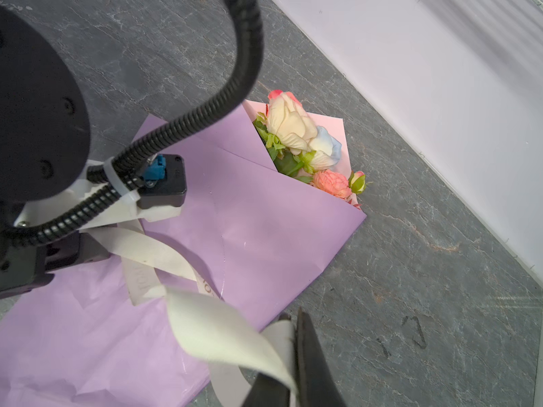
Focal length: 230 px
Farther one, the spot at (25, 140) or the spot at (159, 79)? the spot at (159, 79)
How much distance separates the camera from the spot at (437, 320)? 34.7 cm
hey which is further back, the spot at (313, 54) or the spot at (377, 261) the spot at (313, 54)
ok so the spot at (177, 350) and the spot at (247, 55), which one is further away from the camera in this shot the spot at (177, 350)
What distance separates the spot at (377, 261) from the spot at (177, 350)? 29.0 cm
